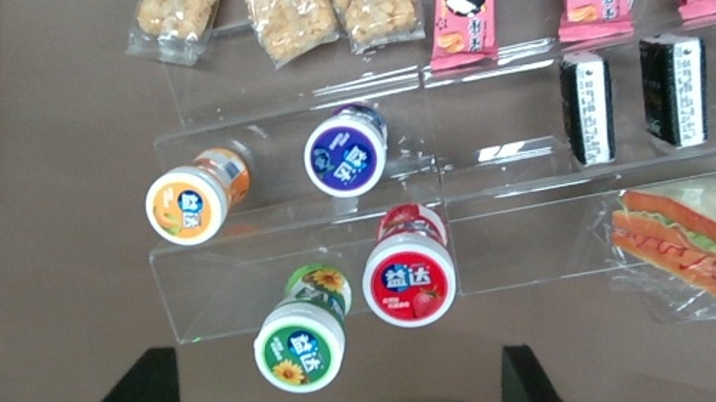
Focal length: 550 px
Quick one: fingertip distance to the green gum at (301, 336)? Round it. 19 cm
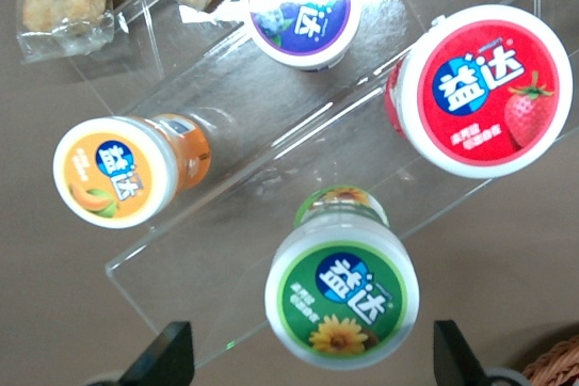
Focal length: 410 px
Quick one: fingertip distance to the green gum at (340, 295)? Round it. 2 cm
